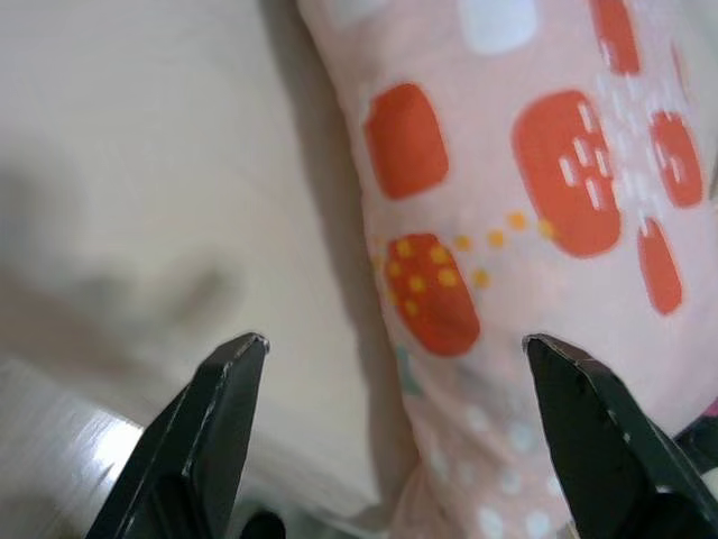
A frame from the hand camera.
Operator: Tell me which of point (634, 174) and point (223, 160) is more distant from the lens. Tell me briefly.
Robot: Farther: point (223, 160)
Operator: Please identify which of point (252, 264) and point (441, 146) is nearest the camera. Tell me briefly.
Robot: Point (441, 146) is the nearer one.
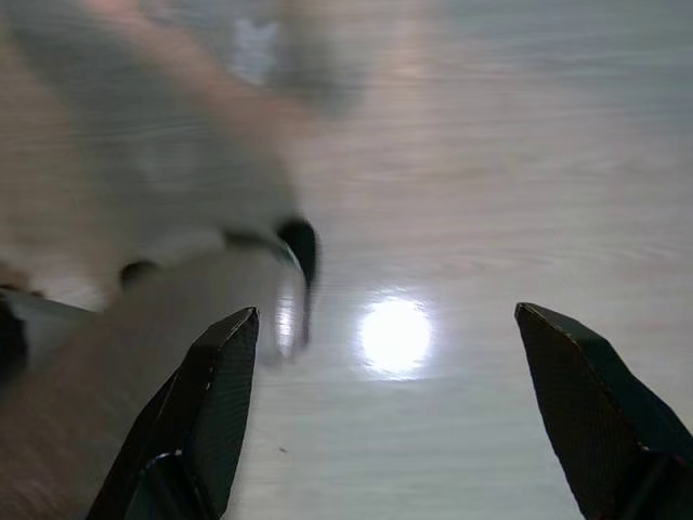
Operator: Tell me which of point (423, 359) and point (207, 340) is more distant from the lens. Tell me briefly.
Robot: Farther: point (423, 359)
Operator: Please identify which of point (390, 310) and point (582, 374) is nearest the camera. Tell me briefly.
Robot: Point (582, 374) is the nearer one.
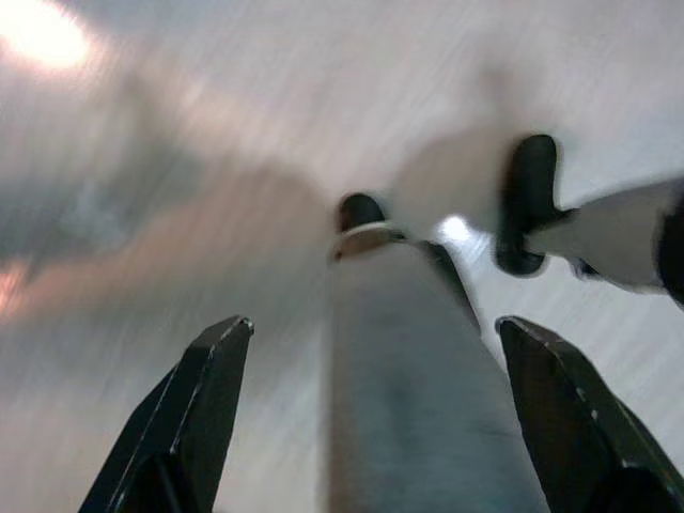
Operator: Tell me which of point (112, 354) and point (219, 384) is more distant from the lens. Tell me briefly.
Robot: Farther: point (112, 354)
Operator: Please identify which of point (511, 127) and point (604, 469) is nearest the camera. Tell me briefly.
Robot: Point (604, 469) is the nearer one.
